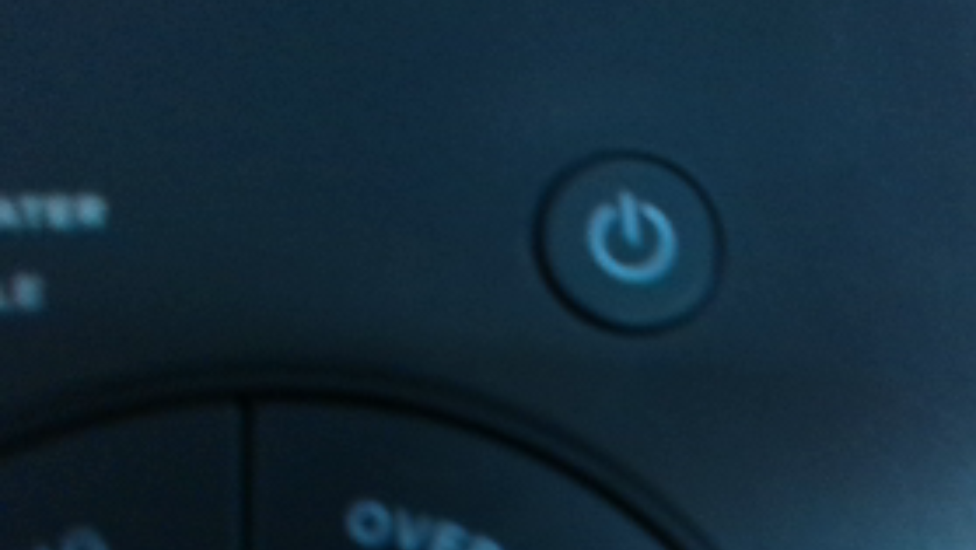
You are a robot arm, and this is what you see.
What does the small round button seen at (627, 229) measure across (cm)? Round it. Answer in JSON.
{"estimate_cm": 1}

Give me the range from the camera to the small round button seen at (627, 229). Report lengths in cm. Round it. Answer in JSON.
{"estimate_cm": 7}

